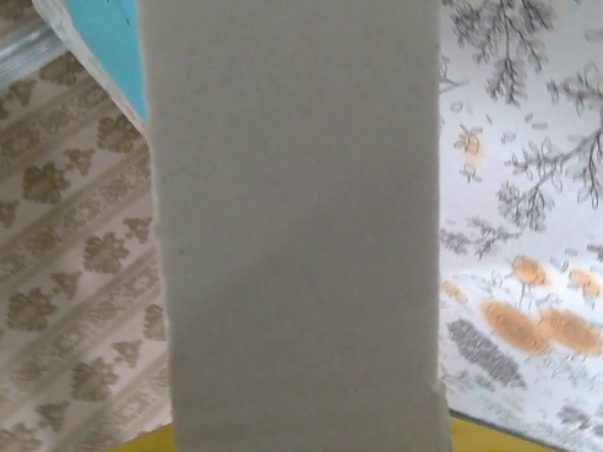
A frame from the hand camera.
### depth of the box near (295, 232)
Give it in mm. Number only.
51

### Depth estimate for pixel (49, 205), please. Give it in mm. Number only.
753

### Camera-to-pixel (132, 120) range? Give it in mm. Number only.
699

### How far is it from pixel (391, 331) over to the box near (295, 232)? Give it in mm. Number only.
15

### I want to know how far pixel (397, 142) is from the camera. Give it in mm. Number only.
51

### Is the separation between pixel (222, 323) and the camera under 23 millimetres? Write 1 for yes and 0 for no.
0

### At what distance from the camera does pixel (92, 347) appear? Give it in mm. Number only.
734

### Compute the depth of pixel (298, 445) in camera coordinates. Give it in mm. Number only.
52

